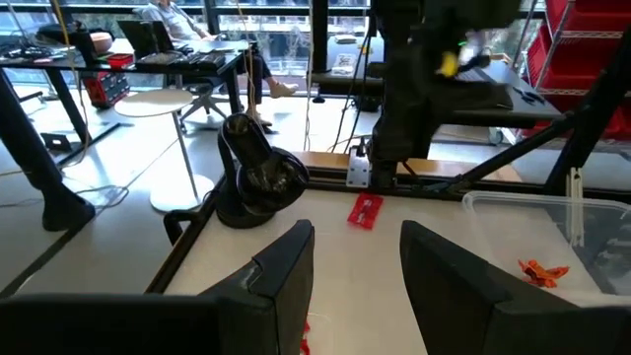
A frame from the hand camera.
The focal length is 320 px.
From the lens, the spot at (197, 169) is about 8.1 feet away.
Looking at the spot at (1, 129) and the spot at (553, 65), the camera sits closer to the spot at (1, 129).
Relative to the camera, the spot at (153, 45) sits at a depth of 6.8 feet.
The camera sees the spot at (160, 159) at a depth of 8.5 feet.
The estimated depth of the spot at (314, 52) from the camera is 3.4 feet.
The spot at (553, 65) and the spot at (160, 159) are 9.5 feet apart.
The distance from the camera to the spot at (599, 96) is 1.8 feet.
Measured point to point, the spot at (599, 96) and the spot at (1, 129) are 7.8 feet apart.
